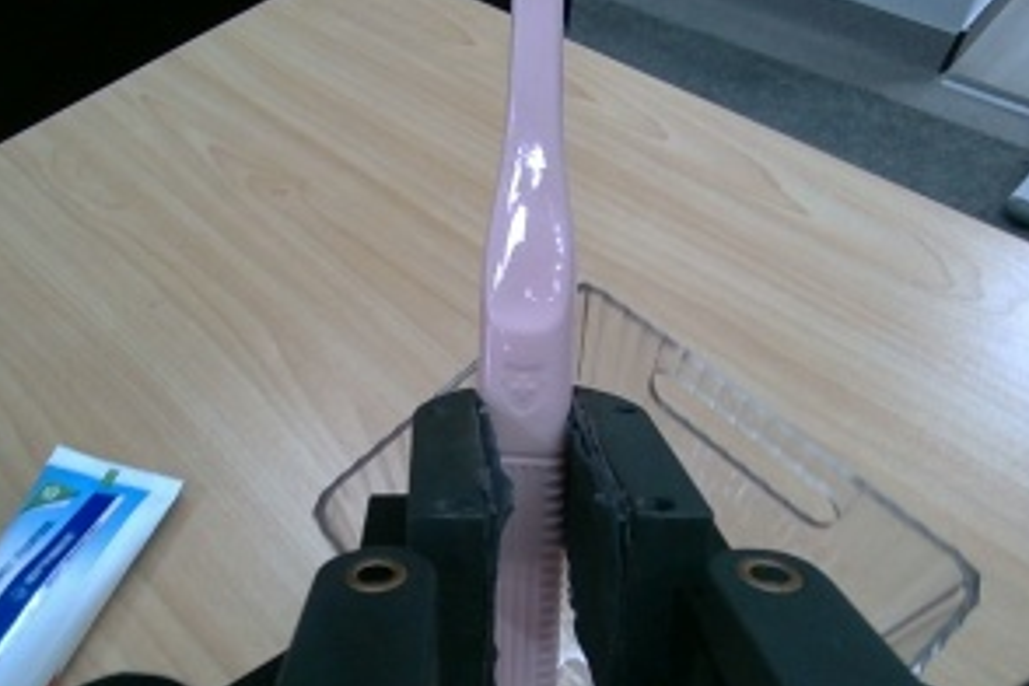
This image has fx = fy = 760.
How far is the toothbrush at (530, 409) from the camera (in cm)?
9.5
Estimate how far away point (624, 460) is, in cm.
8.6
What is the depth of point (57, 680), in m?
0.264
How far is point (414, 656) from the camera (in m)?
0.060
